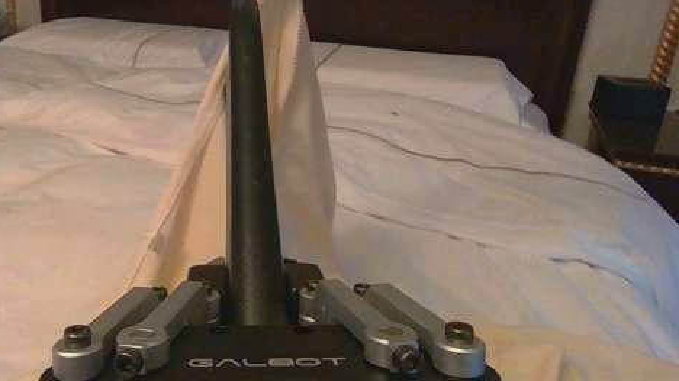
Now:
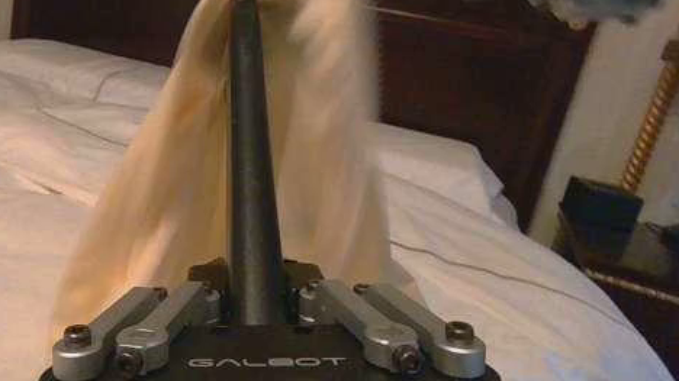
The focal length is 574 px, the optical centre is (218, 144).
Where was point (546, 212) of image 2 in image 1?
[577, 112]
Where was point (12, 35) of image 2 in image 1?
[43, 18]
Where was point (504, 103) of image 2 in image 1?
[525, 15]
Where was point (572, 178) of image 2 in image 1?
[599, 78]
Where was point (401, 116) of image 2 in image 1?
[424, 42]
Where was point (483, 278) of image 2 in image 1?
[513, 177]
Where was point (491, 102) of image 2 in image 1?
[512, 15]
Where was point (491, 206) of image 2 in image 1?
[520, 114]
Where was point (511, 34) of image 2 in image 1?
out of view
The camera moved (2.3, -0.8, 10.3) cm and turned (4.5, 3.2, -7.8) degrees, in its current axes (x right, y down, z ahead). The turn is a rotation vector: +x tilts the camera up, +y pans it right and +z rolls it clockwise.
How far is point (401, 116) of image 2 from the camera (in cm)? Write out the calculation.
Same point in image 1: (424, 42)
Lens distortion: small
Corrected for the turn = (424, 42) rotated by (-4.5, -3.2, 7.8) degrees = (395, 115)
Disparity in x = 395 - 401 = -6 px, too small to triangulate
Depth ≈ 171.9 cm
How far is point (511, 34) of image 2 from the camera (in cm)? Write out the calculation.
Same point in image 1: out of view, so can't triangulate
Depth ≈ 155.8 cm
